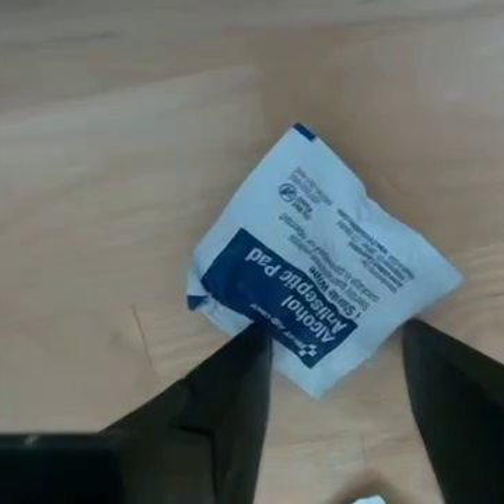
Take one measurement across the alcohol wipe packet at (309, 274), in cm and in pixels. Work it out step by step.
Real size ~ 4.4 cm
Edges: (231, 200), (380, 343)
Size in pixels = sqrt((380 - 231)**2 + (343 - 200)**2) = 207 px
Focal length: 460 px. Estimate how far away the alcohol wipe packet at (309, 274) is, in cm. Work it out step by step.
Distance = focal length * real size / size in pixels = 460 * 4.4 / 207 = 9.8 cm
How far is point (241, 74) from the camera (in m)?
0.084
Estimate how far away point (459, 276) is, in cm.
9.5
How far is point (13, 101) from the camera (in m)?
0.086
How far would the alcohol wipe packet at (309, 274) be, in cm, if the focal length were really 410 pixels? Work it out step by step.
Distance = focal length * real size / size in pixels = 410 * 4.4 / 207 = 8.7 cm
